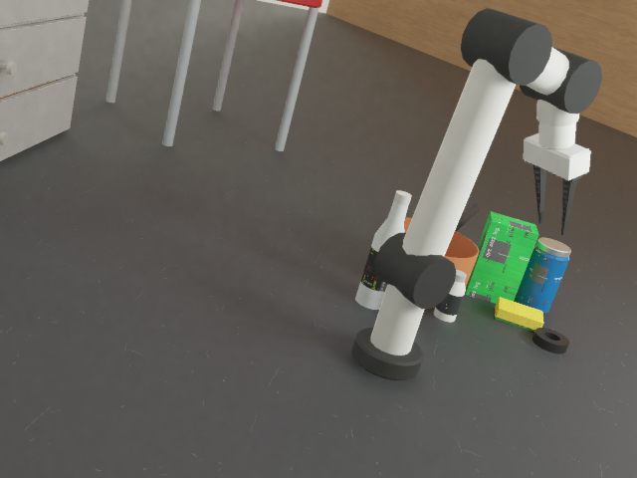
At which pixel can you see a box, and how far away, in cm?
[502, 258], 170.0 cm

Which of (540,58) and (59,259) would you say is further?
(59,259)

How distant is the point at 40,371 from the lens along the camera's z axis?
1.090 metres

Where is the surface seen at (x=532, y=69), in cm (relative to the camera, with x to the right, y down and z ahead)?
(31.5, -24.9, 118.0)

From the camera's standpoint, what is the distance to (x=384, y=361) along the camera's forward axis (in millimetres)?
1300

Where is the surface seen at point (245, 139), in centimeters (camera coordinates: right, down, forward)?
(-22.2, -30.1, 244.0)

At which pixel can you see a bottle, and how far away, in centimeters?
(452,300), 156.8 centimeters

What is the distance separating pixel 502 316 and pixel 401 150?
127.9 centimetres

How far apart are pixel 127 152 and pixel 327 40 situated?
3314 mm

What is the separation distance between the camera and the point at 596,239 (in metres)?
2.418

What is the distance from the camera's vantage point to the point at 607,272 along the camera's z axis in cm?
214.6

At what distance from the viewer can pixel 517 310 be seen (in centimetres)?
165.4

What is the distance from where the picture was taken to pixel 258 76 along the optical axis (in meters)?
3.430

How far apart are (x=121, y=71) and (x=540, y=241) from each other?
1752 mm

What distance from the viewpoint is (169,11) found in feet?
14.845

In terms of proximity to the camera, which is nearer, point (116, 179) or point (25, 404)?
point (25, 404)

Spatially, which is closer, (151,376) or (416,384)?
(151,376)

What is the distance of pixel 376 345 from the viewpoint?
1329mm

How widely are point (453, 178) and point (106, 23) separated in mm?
2854
